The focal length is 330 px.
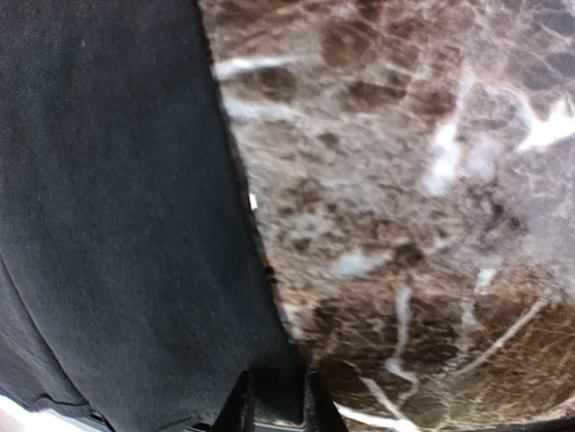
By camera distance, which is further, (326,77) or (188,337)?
(188,337)

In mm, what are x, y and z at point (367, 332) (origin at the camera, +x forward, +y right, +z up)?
(83, 21, -31)

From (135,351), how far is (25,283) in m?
0.05

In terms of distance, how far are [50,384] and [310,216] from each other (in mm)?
153

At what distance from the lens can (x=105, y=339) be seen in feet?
0.32

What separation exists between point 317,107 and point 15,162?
0.299ft

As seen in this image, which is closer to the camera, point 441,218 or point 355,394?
point 441,218

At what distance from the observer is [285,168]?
0.07 metres

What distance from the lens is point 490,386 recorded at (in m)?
0.09

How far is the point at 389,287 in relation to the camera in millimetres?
77

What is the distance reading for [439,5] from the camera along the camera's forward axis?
0.05m

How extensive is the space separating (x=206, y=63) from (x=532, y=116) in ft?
0.23

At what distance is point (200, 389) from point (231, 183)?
2.92 inches

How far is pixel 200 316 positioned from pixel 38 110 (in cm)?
7.6

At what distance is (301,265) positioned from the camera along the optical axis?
0.257 feet

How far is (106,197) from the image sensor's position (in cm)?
7.8

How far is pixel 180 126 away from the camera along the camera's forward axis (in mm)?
70

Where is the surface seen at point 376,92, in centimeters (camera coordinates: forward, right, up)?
(6.1, 1.8, 2.4)

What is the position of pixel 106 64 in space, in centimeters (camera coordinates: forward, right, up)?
(6.6, -4.3, 3.6)

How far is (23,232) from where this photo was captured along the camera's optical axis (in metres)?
0.09

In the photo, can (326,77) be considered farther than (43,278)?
No
